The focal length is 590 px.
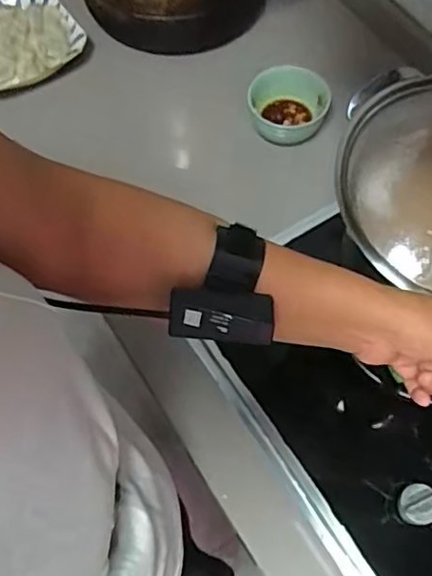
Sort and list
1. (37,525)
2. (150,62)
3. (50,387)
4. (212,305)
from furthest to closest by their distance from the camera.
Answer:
(150,62)
(212,305)
(50,387)
(37,525)

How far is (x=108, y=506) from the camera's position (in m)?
0.36

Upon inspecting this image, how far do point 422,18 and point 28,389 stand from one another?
0.81 metres

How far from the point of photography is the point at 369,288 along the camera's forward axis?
429 mm

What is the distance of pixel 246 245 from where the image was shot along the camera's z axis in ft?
1.39

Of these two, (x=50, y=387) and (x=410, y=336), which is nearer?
(x=50, y=387)

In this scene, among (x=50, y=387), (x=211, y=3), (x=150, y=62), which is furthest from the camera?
(x=150, y=62)

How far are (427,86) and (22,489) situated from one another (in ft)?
1.74

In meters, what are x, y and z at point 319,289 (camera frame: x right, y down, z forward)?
(0.075, 0.002, 0.430)

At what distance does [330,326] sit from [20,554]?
0.26 metres

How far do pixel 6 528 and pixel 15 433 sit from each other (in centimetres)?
4.8

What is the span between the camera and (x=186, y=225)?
1.373ft

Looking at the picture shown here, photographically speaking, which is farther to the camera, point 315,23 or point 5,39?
point 315,23

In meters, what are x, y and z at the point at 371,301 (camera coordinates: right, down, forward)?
(0.112, 0.011, 0.426)

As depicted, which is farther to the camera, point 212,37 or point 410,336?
point 212,37

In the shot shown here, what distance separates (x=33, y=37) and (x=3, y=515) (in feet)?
2.60

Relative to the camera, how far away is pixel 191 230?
418 millimetres

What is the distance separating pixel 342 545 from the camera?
582mm

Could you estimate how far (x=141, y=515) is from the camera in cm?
42.2

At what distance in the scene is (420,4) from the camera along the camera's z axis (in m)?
0.86

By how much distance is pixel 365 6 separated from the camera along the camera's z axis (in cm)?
93.3

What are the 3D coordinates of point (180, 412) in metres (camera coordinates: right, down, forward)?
(-0.048, 0.169, 0.780)

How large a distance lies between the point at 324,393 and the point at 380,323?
1.581ft
